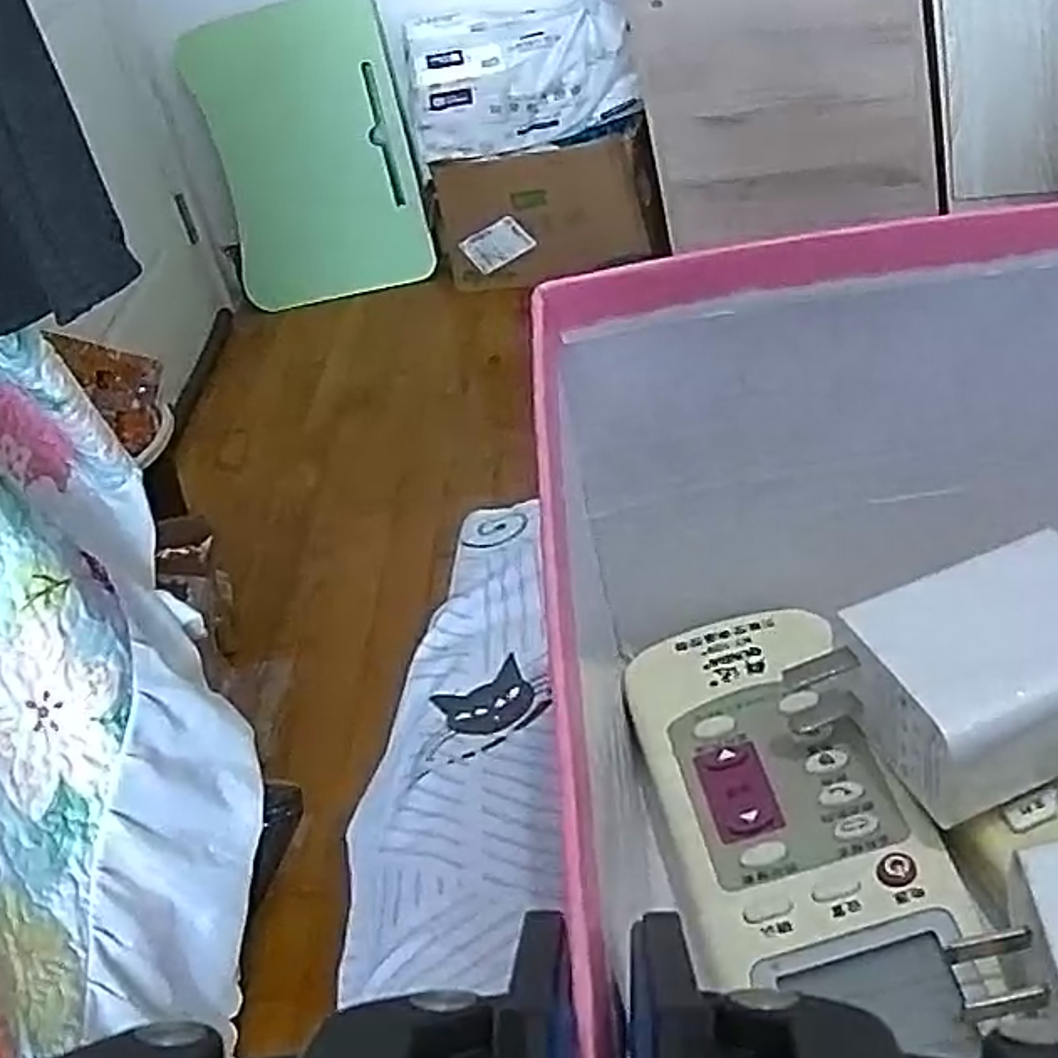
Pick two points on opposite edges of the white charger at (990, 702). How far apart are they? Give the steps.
Actual size ≈ 4.8 cm
Edges: (930, 575), (1031, 789)
Apparent size = √((1031 − 930)² + (789 − 575)²) = 237 px
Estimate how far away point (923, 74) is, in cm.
170.5
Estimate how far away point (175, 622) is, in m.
1.103
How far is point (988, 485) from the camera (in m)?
0.277
